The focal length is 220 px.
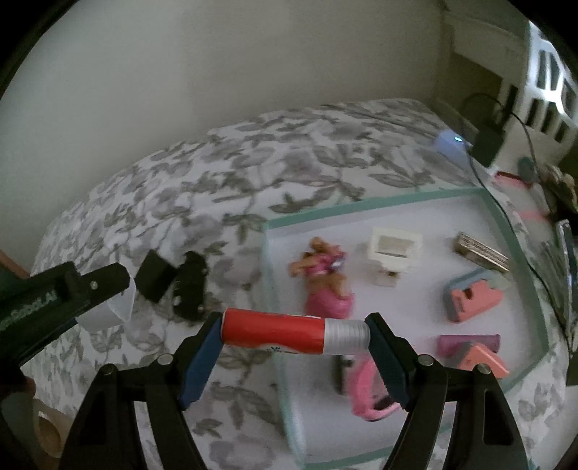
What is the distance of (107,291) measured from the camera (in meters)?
0.094

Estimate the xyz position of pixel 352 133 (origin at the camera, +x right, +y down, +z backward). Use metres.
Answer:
(0.100, -0.203, -0.325)

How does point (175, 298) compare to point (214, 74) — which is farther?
point (214, 74)

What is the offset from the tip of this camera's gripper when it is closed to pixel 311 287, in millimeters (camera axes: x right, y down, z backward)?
(14, -9, -54)

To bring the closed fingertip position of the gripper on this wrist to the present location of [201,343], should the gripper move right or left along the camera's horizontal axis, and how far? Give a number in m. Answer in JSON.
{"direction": "left", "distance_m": 0.041}

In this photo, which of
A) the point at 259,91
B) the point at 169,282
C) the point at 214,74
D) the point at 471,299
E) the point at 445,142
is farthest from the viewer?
the point at 259,91

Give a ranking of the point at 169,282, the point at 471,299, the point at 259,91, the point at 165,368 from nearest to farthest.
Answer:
the point at 165,368 < the point at 471,299 < the point at 169,282 < the point at 259,91

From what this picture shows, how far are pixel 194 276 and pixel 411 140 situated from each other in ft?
1.266

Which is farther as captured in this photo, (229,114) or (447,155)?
(229,114)

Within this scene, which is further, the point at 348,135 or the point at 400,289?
the point at 348,135

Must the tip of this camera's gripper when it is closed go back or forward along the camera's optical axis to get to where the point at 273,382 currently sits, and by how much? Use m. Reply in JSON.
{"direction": "forward", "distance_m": 0.049}

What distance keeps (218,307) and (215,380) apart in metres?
0.076

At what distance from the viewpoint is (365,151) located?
0.968 ft

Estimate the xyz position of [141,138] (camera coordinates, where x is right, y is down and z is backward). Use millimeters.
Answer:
(-367, -280, -390)

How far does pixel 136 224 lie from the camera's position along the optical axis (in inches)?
11.58

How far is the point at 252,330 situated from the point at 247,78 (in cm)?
48.3

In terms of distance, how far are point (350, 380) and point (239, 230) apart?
20.0 cm

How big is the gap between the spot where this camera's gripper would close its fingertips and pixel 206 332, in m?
0.054

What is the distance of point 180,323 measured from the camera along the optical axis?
216 millimetres

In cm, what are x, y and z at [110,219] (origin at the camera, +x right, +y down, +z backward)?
(-36.4, -6.9, -32.9)

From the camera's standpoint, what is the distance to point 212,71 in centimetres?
32.1

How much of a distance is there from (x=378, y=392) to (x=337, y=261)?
0.390ft

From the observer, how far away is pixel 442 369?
0.208ft

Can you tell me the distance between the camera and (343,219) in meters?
0.234

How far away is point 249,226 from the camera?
0.262 m

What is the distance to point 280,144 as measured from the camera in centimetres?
33.0

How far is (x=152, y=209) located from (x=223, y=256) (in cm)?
17.6
